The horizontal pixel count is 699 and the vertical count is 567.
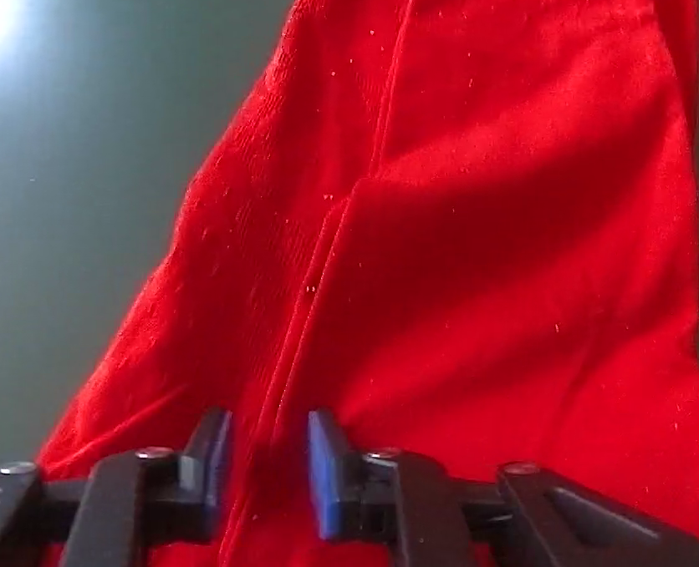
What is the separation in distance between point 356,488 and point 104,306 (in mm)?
132

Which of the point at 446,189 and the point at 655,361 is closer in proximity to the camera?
the point at 655,361

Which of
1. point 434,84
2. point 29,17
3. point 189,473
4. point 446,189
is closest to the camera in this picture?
point 189,473

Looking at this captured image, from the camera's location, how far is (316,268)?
0.570 ft

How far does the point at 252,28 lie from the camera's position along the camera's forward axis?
241 millimetres

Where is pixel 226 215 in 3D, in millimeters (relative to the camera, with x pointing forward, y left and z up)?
(188, 37, 21)

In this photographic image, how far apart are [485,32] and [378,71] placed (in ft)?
0.148

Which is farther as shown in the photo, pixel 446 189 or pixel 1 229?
pixel 1 229

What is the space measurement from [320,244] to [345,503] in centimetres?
10.1

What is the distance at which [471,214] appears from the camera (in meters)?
0.184

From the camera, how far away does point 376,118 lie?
0.205 metres

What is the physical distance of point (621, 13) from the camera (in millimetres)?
220

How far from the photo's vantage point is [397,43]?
0.709 ft

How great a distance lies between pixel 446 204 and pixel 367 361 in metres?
0.054

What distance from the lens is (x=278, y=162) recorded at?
0.198 metres

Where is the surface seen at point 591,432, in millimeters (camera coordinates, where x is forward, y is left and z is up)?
(152, -64, -38)

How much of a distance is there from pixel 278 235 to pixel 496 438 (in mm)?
88

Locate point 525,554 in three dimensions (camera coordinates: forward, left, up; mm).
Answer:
(76, -24, -36)

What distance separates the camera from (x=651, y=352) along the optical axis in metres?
0.165

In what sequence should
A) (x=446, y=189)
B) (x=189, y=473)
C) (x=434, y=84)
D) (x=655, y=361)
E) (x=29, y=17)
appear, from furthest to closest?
1. (x=29, y=17)
2. (x=434, y=84)
3. (x=446, y=189)
4. (x=655, y=361)
5. (x=189, y=473)

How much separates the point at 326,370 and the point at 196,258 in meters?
0.055

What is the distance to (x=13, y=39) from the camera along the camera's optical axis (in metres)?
0.254

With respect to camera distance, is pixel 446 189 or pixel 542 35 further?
pixel 542 35
